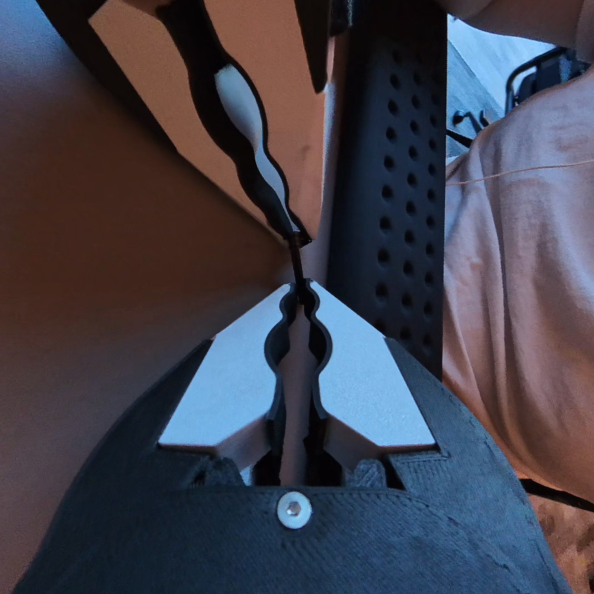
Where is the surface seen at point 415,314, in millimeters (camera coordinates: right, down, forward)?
(76, 12, 181)

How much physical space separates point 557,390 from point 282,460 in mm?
186

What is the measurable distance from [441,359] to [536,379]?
0.220 feet

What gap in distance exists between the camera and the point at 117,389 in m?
0.107

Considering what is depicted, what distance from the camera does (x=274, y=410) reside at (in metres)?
0.071

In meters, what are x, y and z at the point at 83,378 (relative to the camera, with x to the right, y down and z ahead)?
(-0.076, 0.030, 0.102)

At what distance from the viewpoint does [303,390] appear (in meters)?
0.153

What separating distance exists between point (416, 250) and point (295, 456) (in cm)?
14.6

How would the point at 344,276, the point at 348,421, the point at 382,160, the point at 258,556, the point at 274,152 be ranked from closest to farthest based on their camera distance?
1. the point at 258,556
2. the point at 348,421
3. the point at 274,152
4. the point at 344,276
5. the point at 382,160

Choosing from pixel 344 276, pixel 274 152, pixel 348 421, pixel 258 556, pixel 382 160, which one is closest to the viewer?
pixel 258 556

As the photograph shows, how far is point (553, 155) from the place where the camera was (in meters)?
0.208

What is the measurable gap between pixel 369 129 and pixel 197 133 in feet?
0.384

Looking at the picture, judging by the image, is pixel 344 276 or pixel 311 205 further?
pixel 344 276

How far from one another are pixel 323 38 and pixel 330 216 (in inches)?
3.94

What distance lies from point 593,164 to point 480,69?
276.5 cm

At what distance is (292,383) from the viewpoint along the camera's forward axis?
0.491 ft

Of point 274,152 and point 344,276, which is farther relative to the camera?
point 344,276

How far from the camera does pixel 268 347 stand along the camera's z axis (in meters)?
0.092

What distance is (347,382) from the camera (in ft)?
0.256

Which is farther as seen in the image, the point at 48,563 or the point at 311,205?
the point at 311,205

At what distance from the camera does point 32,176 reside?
0.339 ft

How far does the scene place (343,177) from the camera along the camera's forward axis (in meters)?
0.182

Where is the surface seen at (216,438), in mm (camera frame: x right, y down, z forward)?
(-18, 33, 65)
